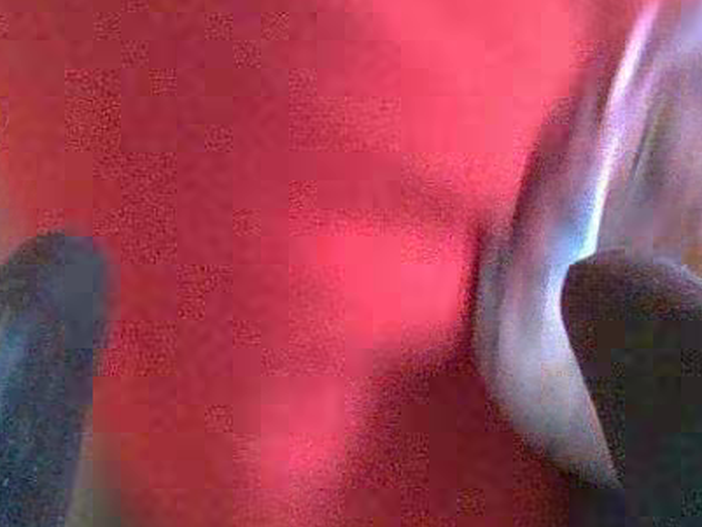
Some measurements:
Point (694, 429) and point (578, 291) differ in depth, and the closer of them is point (694, 429).
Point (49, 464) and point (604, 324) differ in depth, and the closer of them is point (49, 464).
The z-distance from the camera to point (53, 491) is 7.4 centimetres.
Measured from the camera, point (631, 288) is 8.9 centimetres away.
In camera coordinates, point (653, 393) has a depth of 8.3 centimetres.
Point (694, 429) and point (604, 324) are 2.1 centimetres apart.
